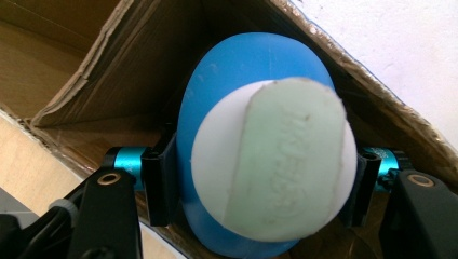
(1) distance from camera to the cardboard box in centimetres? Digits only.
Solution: 9.3
